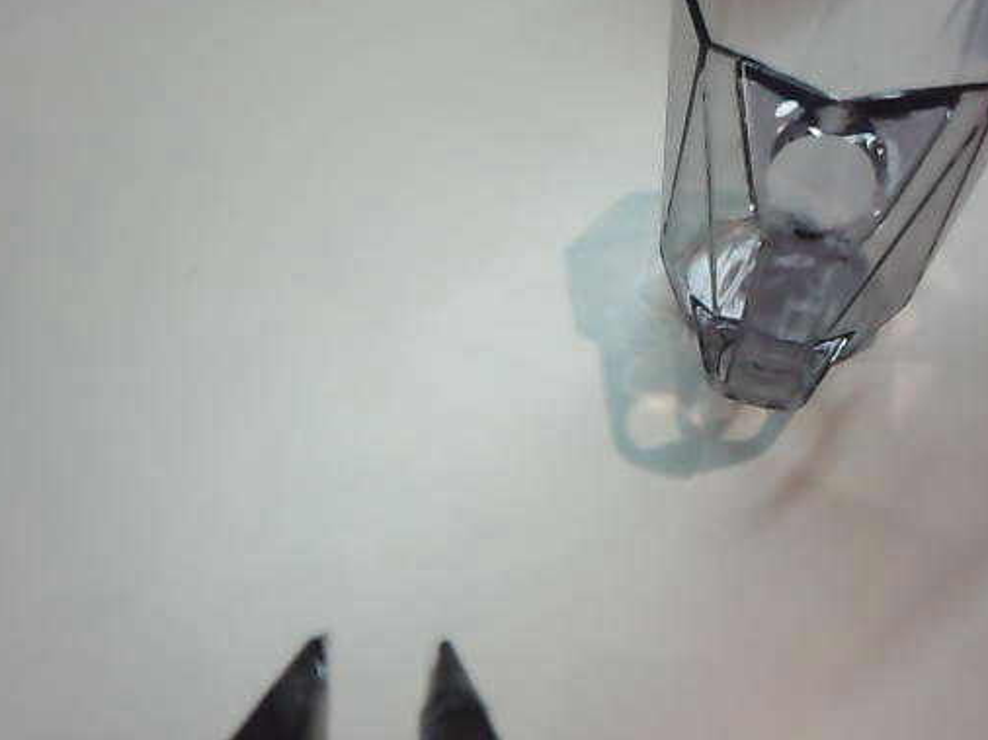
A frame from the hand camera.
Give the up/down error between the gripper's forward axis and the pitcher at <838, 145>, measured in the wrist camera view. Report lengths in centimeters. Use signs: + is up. 2.6
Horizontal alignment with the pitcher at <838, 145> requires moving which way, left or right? right
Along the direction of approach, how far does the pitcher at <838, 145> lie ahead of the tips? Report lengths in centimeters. 10.3
